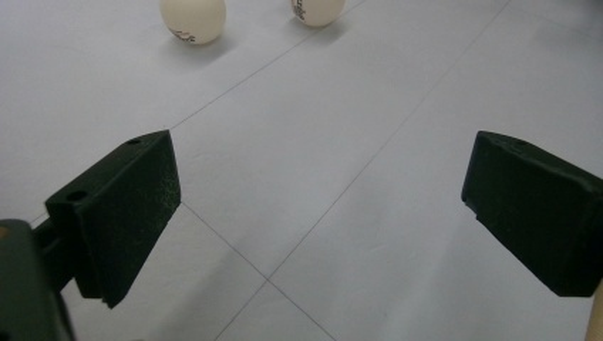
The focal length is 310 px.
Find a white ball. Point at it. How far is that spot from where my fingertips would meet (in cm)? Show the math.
Where the fingertips would meet: at (314, 157), depth ≈ 10.8 cm
White ball: at (194, 17), depth ≈ 18.2 cm
Ahead = object depth − fingertip depth = 18.2 − 10.8 = 7.4 cm
Right of the fingertips ≈ -6.8 cm
Down from the fingertips ≈ -8.6 cm
Distance = √(ahead² + right² + down²) = √(7.4² + (-6.8)² + (-8.6)²) = 13.2 cm
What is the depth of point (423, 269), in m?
0.130
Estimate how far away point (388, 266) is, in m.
0.129
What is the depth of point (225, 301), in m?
0.115
